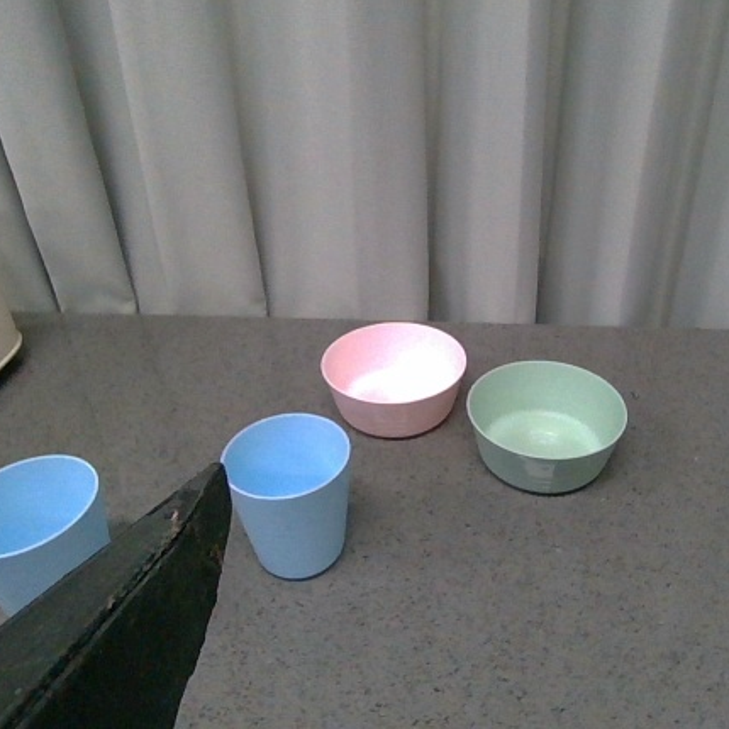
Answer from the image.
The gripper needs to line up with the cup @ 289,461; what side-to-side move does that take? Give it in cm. 10.8 centimetres left, roughly.
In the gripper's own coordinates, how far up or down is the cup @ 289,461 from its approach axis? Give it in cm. You'd move 23.1 centimetres down.
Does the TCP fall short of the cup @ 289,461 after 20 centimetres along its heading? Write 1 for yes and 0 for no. 1
